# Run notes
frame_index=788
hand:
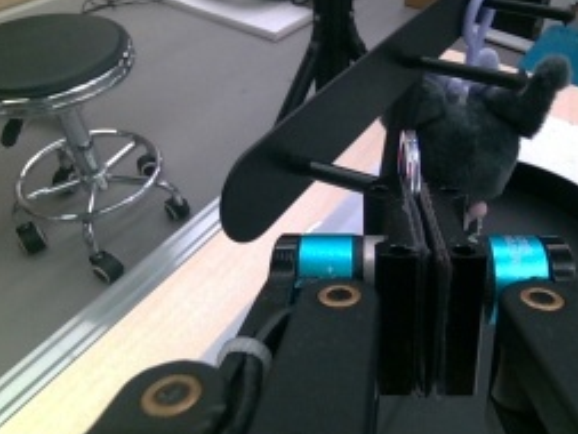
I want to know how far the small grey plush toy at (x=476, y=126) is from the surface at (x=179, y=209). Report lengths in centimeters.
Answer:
Roughly 112.1cm.
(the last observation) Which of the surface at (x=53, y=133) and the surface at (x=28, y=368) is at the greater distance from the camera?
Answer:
The surface at (x=53, y=133).
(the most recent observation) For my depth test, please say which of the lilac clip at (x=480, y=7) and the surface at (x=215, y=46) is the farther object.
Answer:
The surface at (x=215, y=46).
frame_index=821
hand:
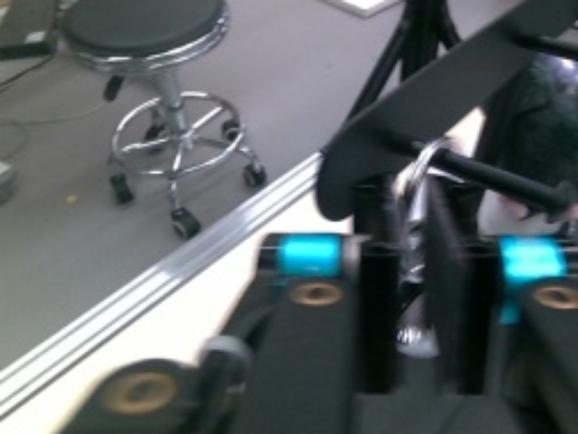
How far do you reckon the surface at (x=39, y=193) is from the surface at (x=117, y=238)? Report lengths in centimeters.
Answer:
Roughly 28.0cm.
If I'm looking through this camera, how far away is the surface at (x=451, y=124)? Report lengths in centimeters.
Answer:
Roughly 13.0cm.
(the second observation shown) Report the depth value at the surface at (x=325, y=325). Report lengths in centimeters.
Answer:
Roughly 6.2cm.
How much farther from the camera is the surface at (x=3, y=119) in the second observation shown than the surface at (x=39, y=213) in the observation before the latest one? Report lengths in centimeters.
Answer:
42.1cm.
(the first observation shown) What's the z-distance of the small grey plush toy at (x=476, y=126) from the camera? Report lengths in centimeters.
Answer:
Roughly 22.9cm.
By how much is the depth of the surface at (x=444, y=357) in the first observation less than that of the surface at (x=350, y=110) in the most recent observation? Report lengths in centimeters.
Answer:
139.3cm.
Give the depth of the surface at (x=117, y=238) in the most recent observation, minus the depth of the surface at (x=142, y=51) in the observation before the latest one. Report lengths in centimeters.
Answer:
-68.8cm.
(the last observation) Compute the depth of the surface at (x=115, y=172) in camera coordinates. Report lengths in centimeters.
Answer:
Roughly 136.1cm.
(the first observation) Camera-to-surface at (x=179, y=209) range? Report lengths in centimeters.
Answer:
Roughly 129.1cm.
